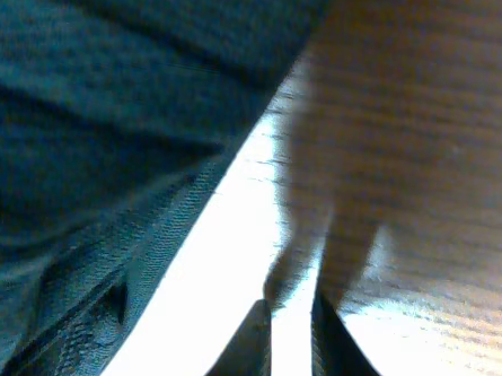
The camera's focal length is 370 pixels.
Q1. As the gripper's camera sees it, which way, up or down, to aim at the shirt near (x=65, y=160)?
A1. up

Q2. In this picture, the shirt near (x=65, y=160) is left of the gripper or right?
A2. left

Q3. Can you tell how far the shirt near (x=65, y=160) is from the camera in centimeters?
A3. approximately 8 cm

